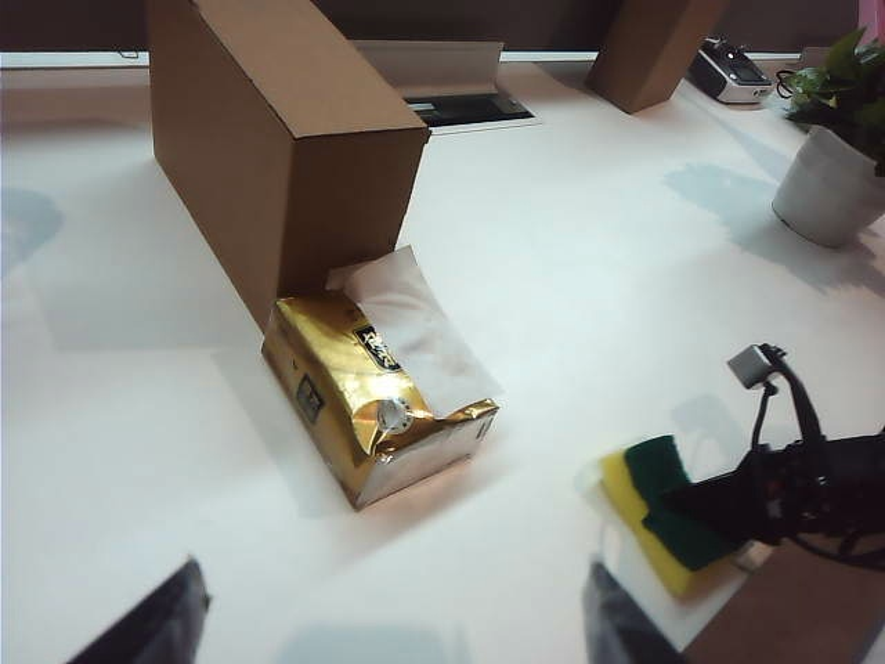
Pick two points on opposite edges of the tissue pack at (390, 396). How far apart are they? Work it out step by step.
True size ≈ 14.0 cm
Edge pixels: (329, 290), (434, 473)
Size in the image = √((434 − 329)² + (473 − 290)²) = 211 px
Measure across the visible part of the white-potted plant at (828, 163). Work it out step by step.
True size ≈ 25.1 cm
Edge pixels: (828, 53), (828, 245)
Size in the image = 245 − 53 = 192 px
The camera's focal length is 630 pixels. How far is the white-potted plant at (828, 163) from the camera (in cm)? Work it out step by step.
Depth = focal length × true size / size in the image = 630 × 25.1 / 192 = 82.4 cm
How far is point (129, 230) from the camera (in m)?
0.489
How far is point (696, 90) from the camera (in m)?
1.187
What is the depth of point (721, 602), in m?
0.429
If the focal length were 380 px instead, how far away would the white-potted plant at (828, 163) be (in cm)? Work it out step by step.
Depth = focal length × true size / size in the image = 380 × 25.1 / 192 = 49.7 cm
